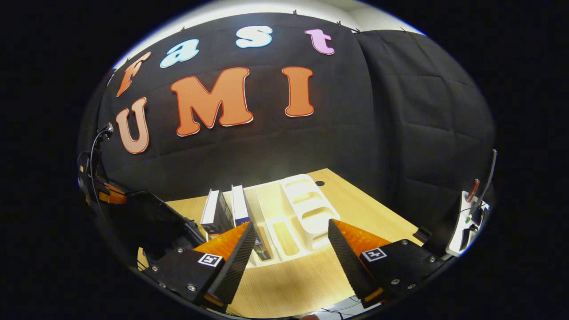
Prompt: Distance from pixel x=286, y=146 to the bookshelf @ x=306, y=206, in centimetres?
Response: approx 39.7 centimetres

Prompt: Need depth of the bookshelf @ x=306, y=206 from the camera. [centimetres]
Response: I'd estimate 36.8 centimetres.

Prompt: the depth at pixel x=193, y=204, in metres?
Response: Roughly 0.609 metres.

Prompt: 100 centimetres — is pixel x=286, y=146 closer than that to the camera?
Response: yes

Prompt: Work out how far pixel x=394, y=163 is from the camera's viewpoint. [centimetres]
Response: Estimated at 71.3 centimetres.

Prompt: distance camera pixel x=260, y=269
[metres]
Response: Roughly 0.294 metres.

